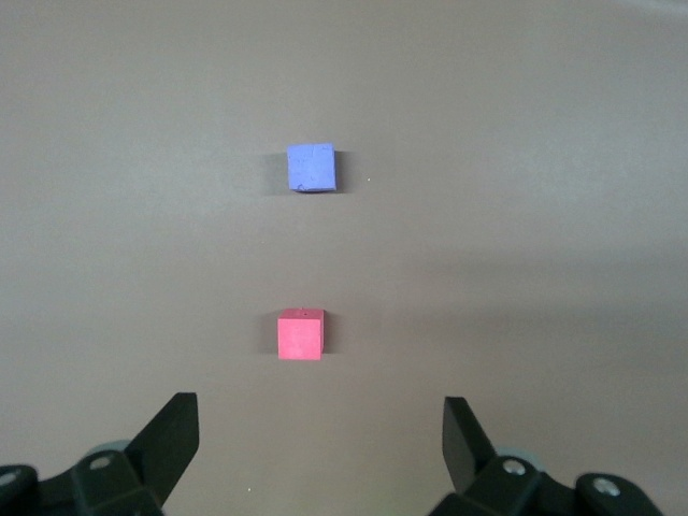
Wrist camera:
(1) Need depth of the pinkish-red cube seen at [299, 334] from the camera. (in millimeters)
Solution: 584
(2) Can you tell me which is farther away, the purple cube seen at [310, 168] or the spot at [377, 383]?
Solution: spot at [377, 383]
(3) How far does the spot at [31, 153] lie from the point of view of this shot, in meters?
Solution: 0.615
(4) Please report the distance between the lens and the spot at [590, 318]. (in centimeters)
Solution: 63.4
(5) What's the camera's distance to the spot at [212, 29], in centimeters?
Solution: 59.2
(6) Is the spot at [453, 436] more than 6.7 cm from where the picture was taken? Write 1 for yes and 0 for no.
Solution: 1
